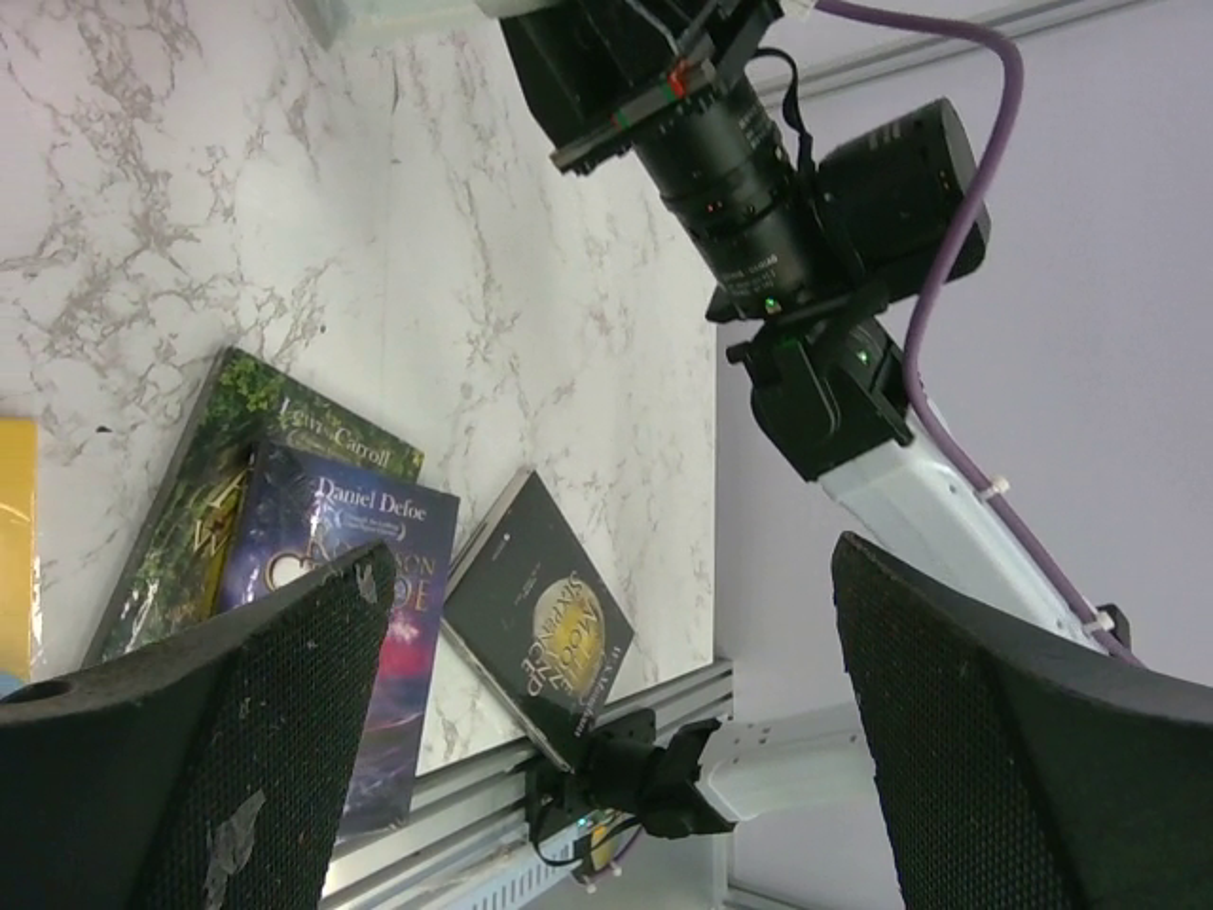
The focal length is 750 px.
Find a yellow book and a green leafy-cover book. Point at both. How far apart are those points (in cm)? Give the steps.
Yellow book: at (19, 435), depth ≈ 32.5 cm
Green leafy-cover book: at (251, 402), depth ≈ 41.1 cm
Gap across the image ≈ 6.4 cm
Depth gap = 41.1 - 32.5 = 8.6 cm
Total distance = sqrt(gap across the image^2 + depth gap^2) = sqrt(6.4^2 + 8.6^2) = 10.7 cm
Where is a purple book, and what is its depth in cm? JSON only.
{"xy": [313, 507], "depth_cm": 42.0}
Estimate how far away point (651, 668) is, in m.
0.80
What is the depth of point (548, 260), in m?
0.66
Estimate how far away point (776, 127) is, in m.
0.33
